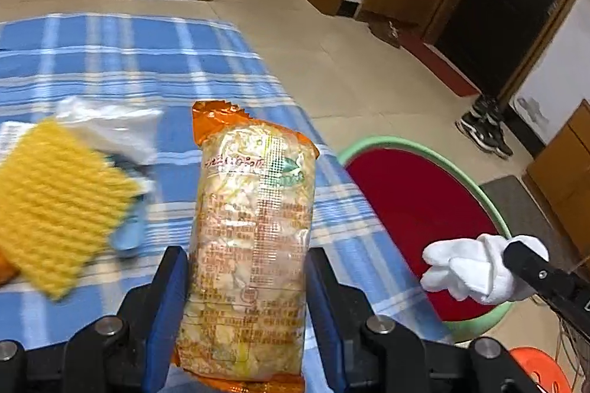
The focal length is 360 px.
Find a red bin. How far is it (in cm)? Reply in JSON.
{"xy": [408, 197], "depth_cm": 45.0}
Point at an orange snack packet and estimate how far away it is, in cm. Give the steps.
Location: (252, 246)
Edge pixels: (191, 246), (305, 256)
Apparent span = sqrt((305 - 191)^2 + (256 - 246)^2) = 114 px
Actual span: about 3.7 cm
Depth = focal length * actual span / apparent span = 360 * 3.7 / 114 = 11.7 cm
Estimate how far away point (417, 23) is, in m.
2.558
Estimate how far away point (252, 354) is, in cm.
10.4
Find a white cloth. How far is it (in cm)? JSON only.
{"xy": [467, 266], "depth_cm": 18.8}
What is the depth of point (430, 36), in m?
2.611
